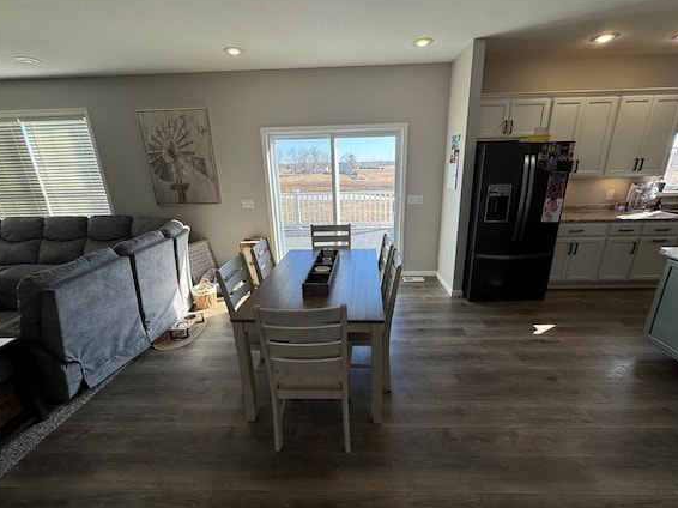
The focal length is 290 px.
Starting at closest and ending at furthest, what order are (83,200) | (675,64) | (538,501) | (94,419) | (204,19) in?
(538,501) → (94,419) → (204,19) → (675,64) → (83,200)

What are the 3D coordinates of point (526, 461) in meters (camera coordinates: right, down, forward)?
(1.04, 1.15, 1.54)

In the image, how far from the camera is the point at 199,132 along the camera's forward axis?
12.6ft

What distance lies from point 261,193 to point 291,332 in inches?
118

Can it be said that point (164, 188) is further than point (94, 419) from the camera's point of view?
Yes

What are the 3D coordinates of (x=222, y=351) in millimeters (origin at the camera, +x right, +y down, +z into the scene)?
(-1061, 894, 2644)

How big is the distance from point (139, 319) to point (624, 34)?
5321 millimetres

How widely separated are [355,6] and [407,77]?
157 centimetres

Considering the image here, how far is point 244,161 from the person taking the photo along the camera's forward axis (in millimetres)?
3929

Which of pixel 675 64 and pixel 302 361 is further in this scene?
pixel 675 64

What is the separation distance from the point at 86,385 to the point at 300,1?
319 centimetres

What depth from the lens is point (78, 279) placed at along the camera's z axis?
2.05 metres

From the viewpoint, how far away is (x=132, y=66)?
11.1 feet

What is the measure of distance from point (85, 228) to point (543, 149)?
5.50 m

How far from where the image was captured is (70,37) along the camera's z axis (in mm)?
2604

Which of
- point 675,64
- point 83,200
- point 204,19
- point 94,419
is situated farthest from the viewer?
point 83,200

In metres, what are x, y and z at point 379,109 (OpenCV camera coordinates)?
(0.51, -1.81, 3.64)

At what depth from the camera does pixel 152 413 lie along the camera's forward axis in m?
1.99

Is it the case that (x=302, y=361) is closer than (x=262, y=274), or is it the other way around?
(x=302, y=361)

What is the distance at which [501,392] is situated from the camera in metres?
2.02

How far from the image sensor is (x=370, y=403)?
6.54ft

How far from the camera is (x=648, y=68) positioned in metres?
3.37

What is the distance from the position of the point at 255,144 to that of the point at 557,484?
4211mm
